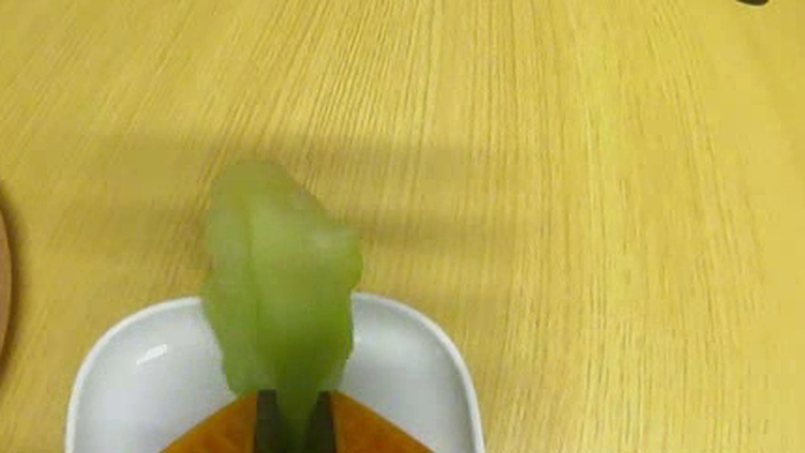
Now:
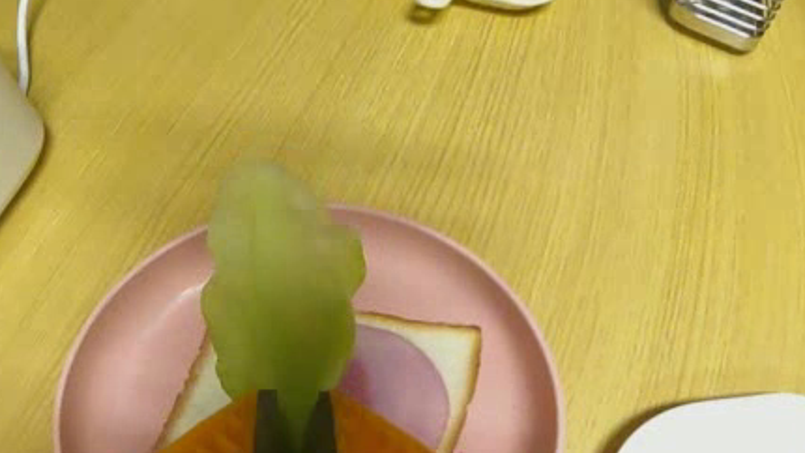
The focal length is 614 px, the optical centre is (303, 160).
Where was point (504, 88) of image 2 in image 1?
[92, 16]
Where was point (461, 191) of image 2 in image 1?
[18, 110]
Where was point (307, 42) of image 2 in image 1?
out of view
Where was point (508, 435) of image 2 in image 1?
out of view
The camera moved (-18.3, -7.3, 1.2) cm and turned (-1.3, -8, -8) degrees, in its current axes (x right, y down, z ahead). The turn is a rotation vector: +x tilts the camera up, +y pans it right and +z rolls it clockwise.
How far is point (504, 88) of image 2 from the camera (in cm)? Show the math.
In image 1: (92, 16)
Lens distortion: too large to triangulate
Depth ≈ 35.0 cm
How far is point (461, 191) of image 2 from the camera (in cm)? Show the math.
In image 1: (18, 110)
Lens distortion: too large to triangulate
Depth ≈ 30.6 cm
